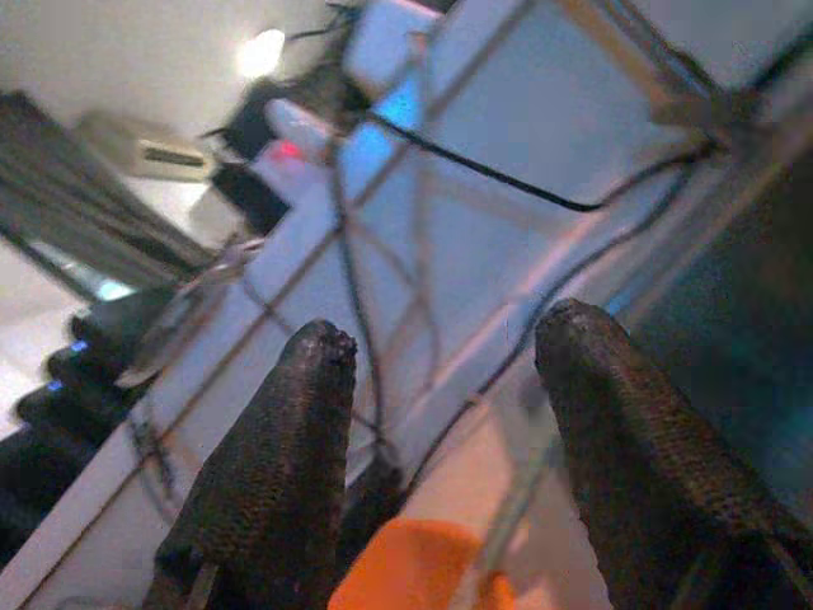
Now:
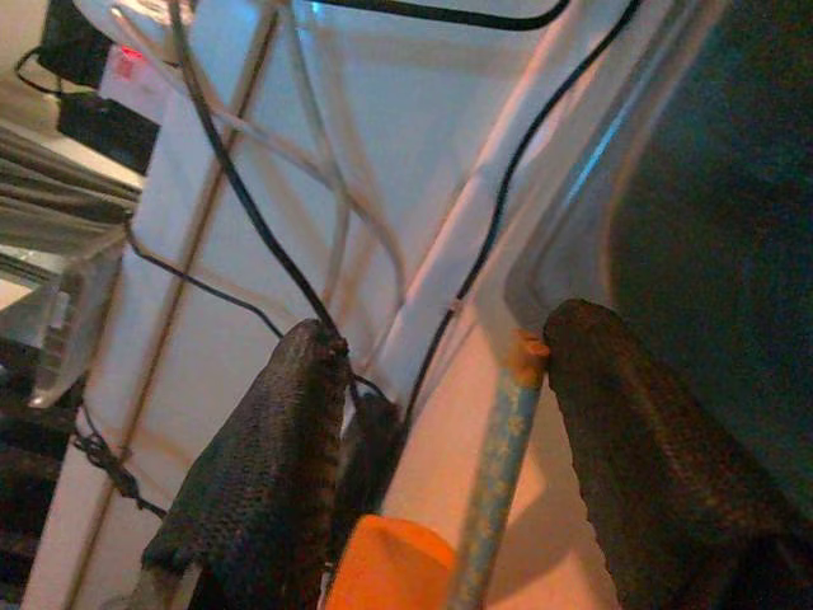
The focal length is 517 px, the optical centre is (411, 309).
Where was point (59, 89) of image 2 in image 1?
[223, 157]
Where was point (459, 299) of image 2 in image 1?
[479, 393]
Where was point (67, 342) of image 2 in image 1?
[170, 339]
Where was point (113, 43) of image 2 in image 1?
[277, 139]
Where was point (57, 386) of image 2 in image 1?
[146, 372]
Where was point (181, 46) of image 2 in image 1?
[333, 156]
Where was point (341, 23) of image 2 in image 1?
[443, 168]
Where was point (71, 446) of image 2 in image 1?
[121, 430]
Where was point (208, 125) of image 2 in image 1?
[339, 213]
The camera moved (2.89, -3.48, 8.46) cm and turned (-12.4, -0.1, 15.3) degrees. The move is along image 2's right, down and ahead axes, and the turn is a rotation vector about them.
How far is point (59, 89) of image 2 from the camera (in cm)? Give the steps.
Match in image 1: (223, 157)
Lens distortion: small
Corrected for the turn = (223, 157) rotated by (12.4, 0.1, -15.3) degrees = (157, 89)
Shift in x = 157 − 59 = 98 px
Pixels from centre = 157 − 411 = -254 px
Depth = (focal length × move right − pixels from centre × move ahead) ÷ shift = (517 × 2.89 − (-254) × 8.46) ÷ 98 = (1494.13 − (-2148.84)) ÷ 98 = 3642.97 ÷ 98 = 37.2 cm
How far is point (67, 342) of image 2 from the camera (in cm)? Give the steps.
Match in image 1: (170, 339)
Lens distortion: small
Corrected for the turn = (170, 339) rotated by (12.4, 0.1, -15.3) degrees = (173, 291)
Shift in x = 173 − 67 = 106 px
Pixels from centre = 173 − 411 = -238 px
Depth = (focal length × move right − pixels from centre × move ahead) ÷ shift = (517 × 2.89 − (-238) × 8.46) ÷ 106 = (1494.13 − (-2013.48)) ÷ 106 = 3507.61 ÷ 106 = 33.1 cm
